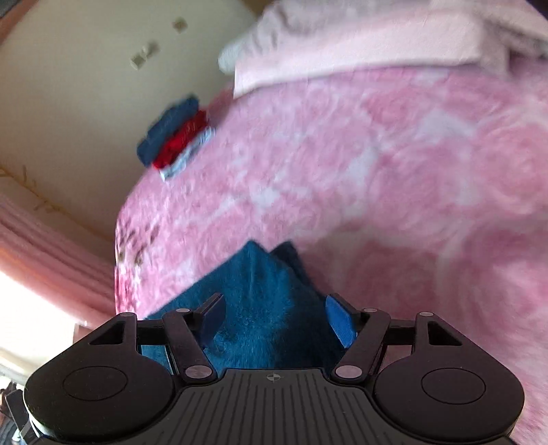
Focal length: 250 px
Along the camera's viewing axis, the surface at (450, 139) is 23.9 centimetres out.
Along the camera's viewing axis, the surface at (232, 171) is 50.6 centimetres out.
The distance between the lens and the surface at (104, 121) is 128.0 centimetres.
